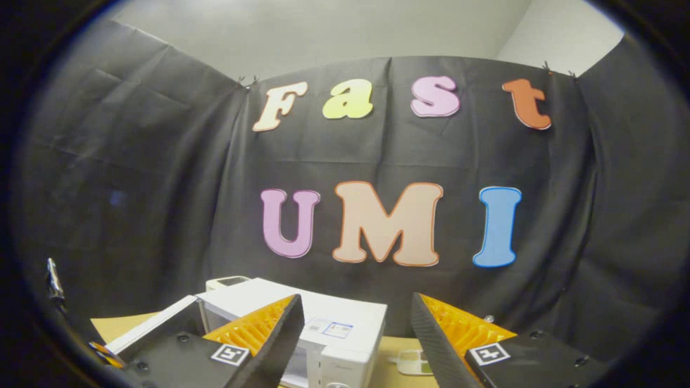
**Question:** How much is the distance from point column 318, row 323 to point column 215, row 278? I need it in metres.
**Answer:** Approximately 0.865m

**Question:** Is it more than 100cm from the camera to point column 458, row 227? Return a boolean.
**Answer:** False

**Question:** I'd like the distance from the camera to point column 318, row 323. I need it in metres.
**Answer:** Approximately 0.392m

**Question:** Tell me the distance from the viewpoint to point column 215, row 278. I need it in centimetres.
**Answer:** Approximately 96.4cm

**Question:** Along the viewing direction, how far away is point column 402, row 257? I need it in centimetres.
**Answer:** Approximately 72.5cm

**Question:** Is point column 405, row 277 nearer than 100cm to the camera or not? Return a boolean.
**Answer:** True

